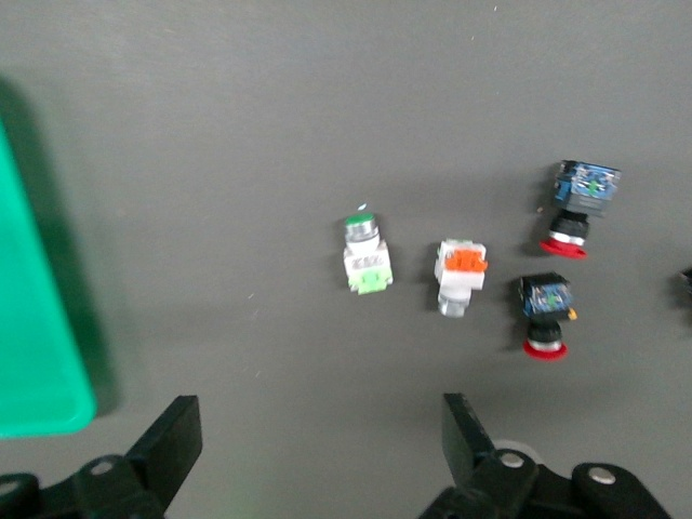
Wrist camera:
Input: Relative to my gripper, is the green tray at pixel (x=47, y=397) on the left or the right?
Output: left
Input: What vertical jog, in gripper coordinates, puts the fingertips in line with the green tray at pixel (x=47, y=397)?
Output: down by 9.6 cm
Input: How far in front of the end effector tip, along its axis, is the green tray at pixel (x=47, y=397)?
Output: 25.0 cm
